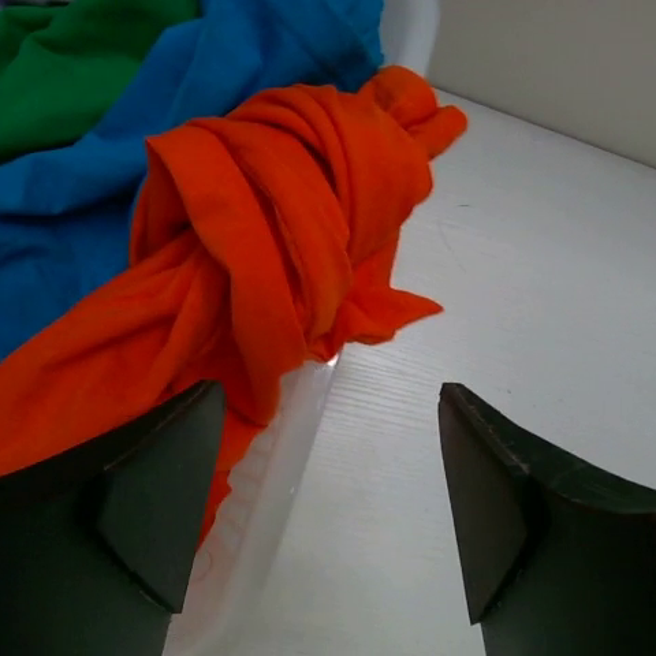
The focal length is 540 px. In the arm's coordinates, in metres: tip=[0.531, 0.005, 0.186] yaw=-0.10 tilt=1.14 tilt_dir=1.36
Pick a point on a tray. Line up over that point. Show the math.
Tray: at (283, 473)
Spot straight below the gripper: (294, 415)
Error right in the image: about -0.003 m
Error up in the image: about -0.022 m
Image right, in the arm's axes = (cos(yaw), sin(yaw)) = (cos(-0.10), sin(-0.10)) = (0.995, -0.100)
Image up, in the arm's axes = (-sin(yaw), cos(yaw)) = (0.100, 0.995)
Move = error right * image right + error up * image up = -0.003 * (0.995, -0.100) + (-0.022) * (0.100, 0.995) = (-0.005, -0.022) m
Target = tip + move = (0.531, 0.005) + (-0.005, -0.022) = (0.526, -0.017) m
Distance to move = sqrt((-0.005)^2 + (-0.022)^2) = 0.023 m
Lined up already (within 0.02 m)? 0.023 >= 0.02, so no
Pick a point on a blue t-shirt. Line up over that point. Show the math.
Blue t-shirt: at (44, 233)
Spot straight below the gripper: (294, 415)
Error right in the image: about -0.103 m
Error up in the image: about 0.070 m
Image right, in the arm's axes = (cos(yaw), sin(yaw)) = (cos(-0.10), sin(-0.10)) = (0.995, -0.100)
Image up, in the arm's axes = (-sin(yaw), cos(yaw)) = (0.100, 0.995)
Move = error right * image right + error up * image up = -0.103 * (0.995, -0.100) + 0.070 * (0.100, 0.995) = (-0.095, 0.080) m
Target = tip + move = (0.531, 0.005) + (-0.095, 0.080) = (0.436, 0.085) m
Distance to move = sqrt((-0.095)^2 + 0.080^2) = 0.124 m
Lined up already (within 0.02 m)? 0.124 >= 0.02, so no
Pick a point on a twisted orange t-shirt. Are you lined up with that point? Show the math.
Twisted orange t-shirt: at (276, 233)
Spot straight below the gripper: (294, 415)
Error right in the image: about -0.014 m
Error up in the image: about 0.057 m
Image right, in the arm's axes = (cos(yaw), sin(yaw)) = (cos(-0.10), sin(-0.10)) = (0.995, -0.100)
Image up, in the arm's axes = (-sin(yaw), cos(yaw)) = (0.100, 0.995)
Move = error right * image right + error up * image up = -0.014 * (0.995, -0.100) + 0.057 * (0.100, 0.995) = (-0.008, 0.058) m
Target = tip + move = (0.531, 0.005) + (-0.008, 0.058) = (0.523, 0.063) m
Distance to move = sqrt((-0.008)^2 + 0.058^2) = 0.059 m
Lined up (within 0.02 m)? 0.059 >= 0.02, so no
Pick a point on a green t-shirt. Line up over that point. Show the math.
Green t-shirt: at (44, 69)
Spot straight below the gripper: (294, 415)
Error right in the image: about -0.110 m
Error up in the image: about 0.142 m
Image right, in the arm's axes = (cos(yaw), sin(yaw)) = (cos(-0.10), sin(-0.10)) = (0.995, -0.100)
Image up, in the arm's axes = (-sin(yaw), cos(yaw)) = (0.100, 0.995)
Move = error right * image right + error up * image up = -0.110 * (0.995, -0.100) + 0.142 * (0.100, 0.995) = (-0.095, 0.152) m
Target = tip + move = (0.531, 0.005) + (-0.095, 0.152) = (0.436, 0.157) m
Distance to move = sqrt((-0.095)^2 + 0.152^2) = 0.179 m
Lined up already (within 0.02 m)? 0.179 >= 0.02, so no
